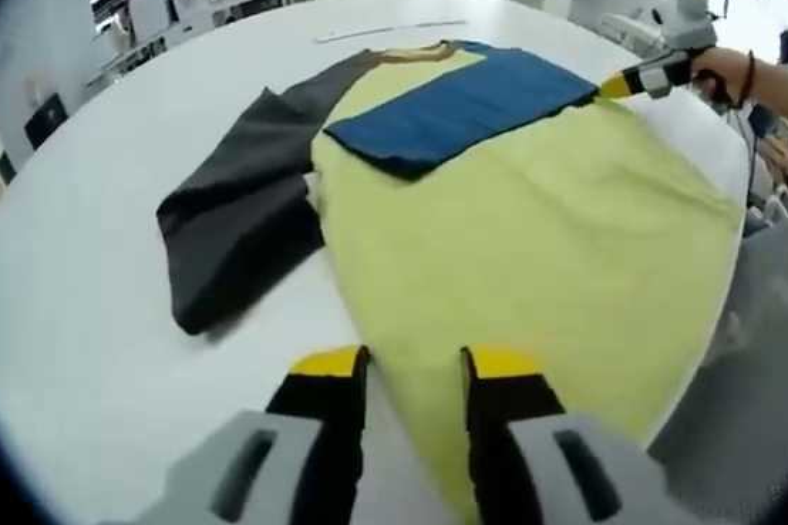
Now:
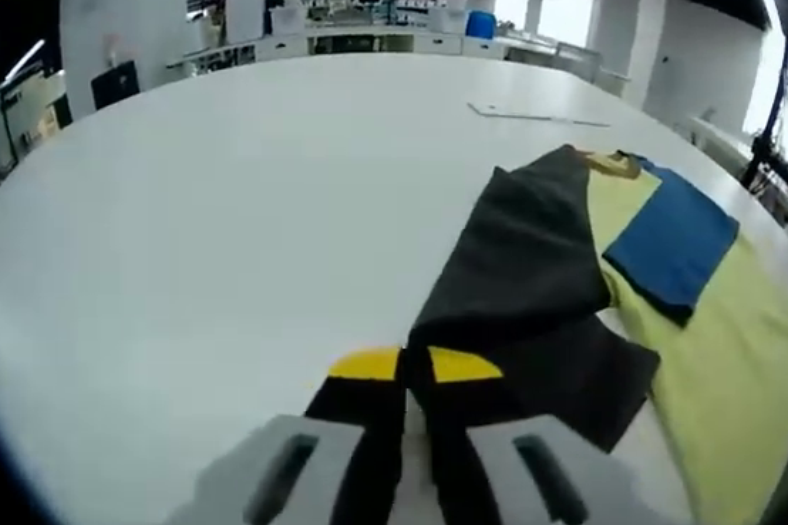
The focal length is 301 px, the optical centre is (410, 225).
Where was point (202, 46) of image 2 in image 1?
[115, 54]
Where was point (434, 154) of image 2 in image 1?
[254, 88]
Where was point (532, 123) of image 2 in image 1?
[369, 37]
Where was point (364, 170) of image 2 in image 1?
[201, 116]
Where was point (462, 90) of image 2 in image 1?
[315, 27]
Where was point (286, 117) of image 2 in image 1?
[166, 97]
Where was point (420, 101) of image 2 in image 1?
[269, 49]
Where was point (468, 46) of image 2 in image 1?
out of view
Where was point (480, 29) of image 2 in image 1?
out of view
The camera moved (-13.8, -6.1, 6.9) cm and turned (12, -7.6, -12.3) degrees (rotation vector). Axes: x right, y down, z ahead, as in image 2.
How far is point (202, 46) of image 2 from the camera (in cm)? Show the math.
In image 1: (115, 54)
Lens distortion: too large to triangulate
Depth: about 155.5 cm
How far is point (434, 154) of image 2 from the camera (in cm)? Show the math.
In image 1: (254, 88)
Lens distortion: too large to triangulate
Depth: about 29.0 cm
